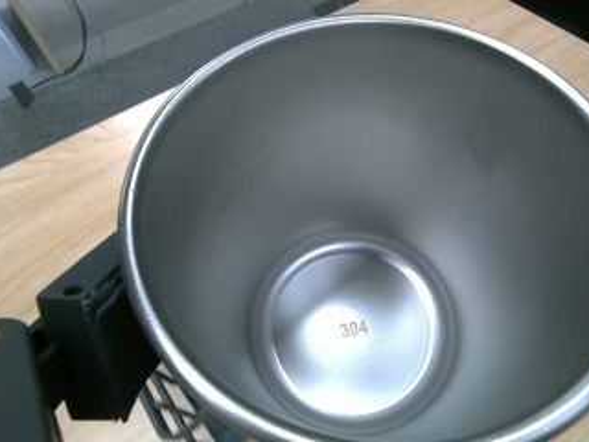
In camera coordinates, pixel (34, 107) has a depth of 135.4 centimetres.
The distance between the lens and the bare stainless-steel cup at (383, 242) is 11.3 centimetres.
Between pixel (133, 383) and pixel (24, 83), the object deeper in the scene is pixel (24, 83).
The distance of pixel (34, 107) from pixel (100, 85) is about 21.6 centimetres.
Pixel (300, 240) lies at roughly 11.4 centimetres from the camera.
Between the bare stainless-steel cup at (383, 242) and pixel (332, 337), the distance is 3.1 centimetres.
In camera coordinates, pixel (72, 336) has a depth of 6.6 centimetres.
